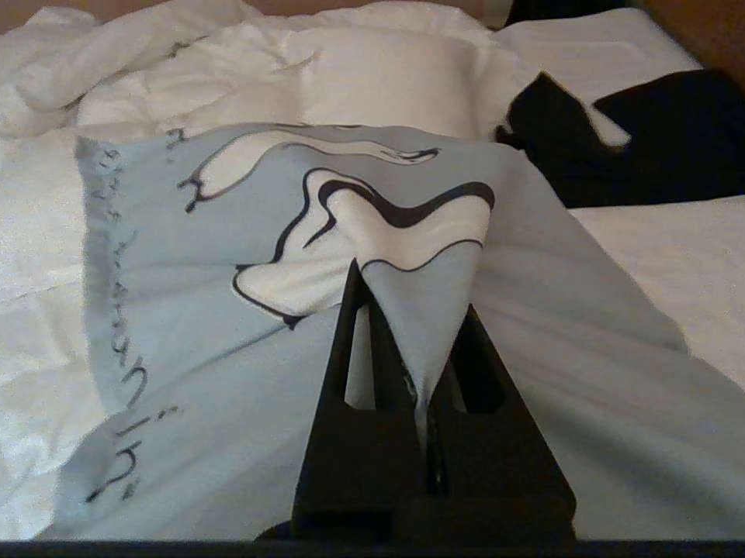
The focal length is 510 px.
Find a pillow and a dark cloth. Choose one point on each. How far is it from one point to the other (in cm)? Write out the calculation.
Pillow: at (386, 76), depth ≈ 103.0 cm
Dark cloth: at (690, 157), depth ≈ 89.5 cm
Difference across the image ≈ 57.5 cm
Depth difference = 103.0 − 89.5 = 13.5 cm
Total distance = √(difference across the image² + depth difference²) = √(57.5² + 13.5²) = 59.1 cm
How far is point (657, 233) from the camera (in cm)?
74.5
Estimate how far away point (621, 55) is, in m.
1.189
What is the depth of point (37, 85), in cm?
106.9
